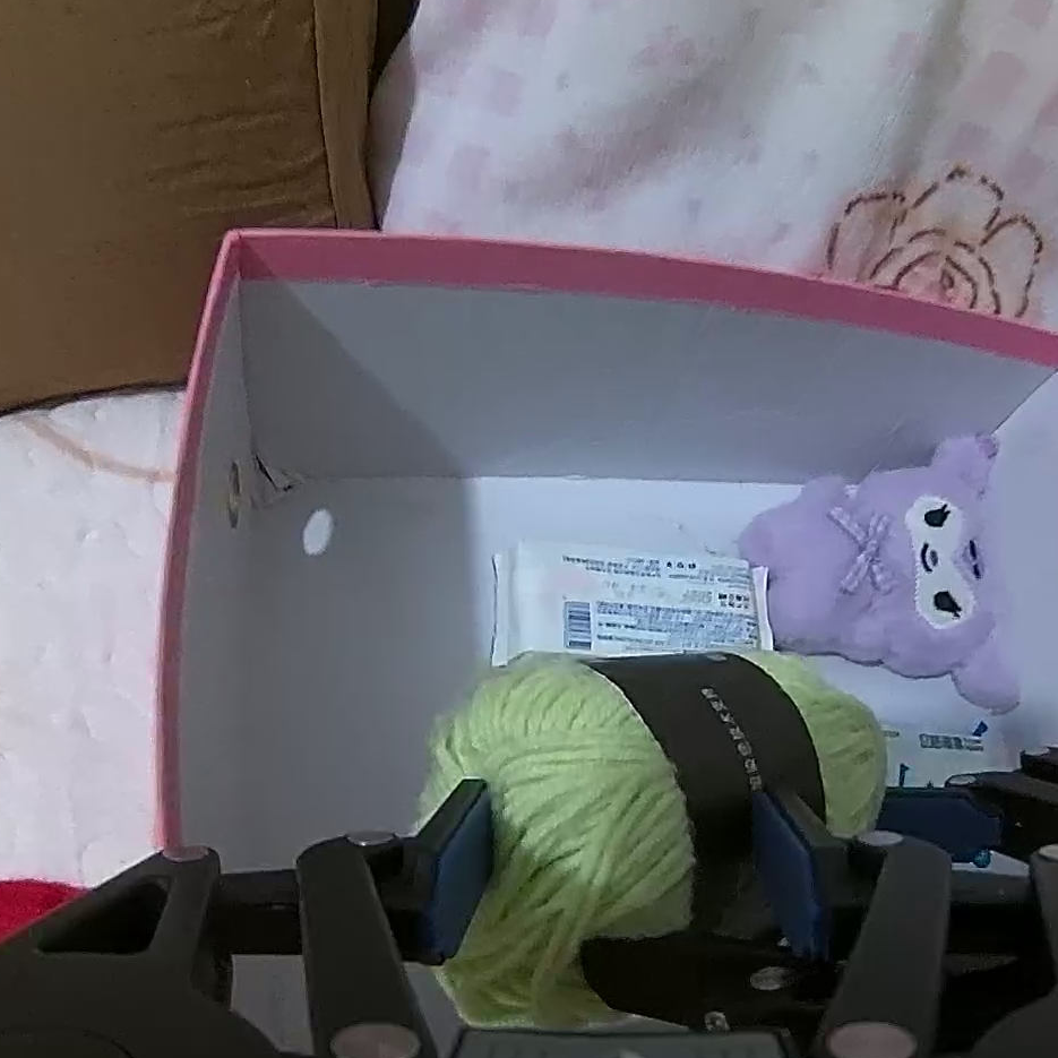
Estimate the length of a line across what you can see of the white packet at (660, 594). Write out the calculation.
True size: about 9.0 cm
Edges: (495, 604), (765, 589)
Size in pixels = sqrt((765 - 495)^2 + (604 - 589)^2) = 270 px
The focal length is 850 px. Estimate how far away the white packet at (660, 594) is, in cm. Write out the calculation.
Distance from the camera = focal length * true size / size in pixels = 850 * 9.0 / 270 = 28.3 cm
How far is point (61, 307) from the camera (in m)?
0.222
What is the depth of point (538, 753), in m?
0.144
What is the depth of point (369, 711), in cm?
24.9
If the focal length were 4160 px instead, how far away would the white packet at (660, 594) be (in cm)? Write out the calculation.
Distance from the camera = focal length * true size / size in pixels = 4160 * 9.0 / 270 = 138.7 cm
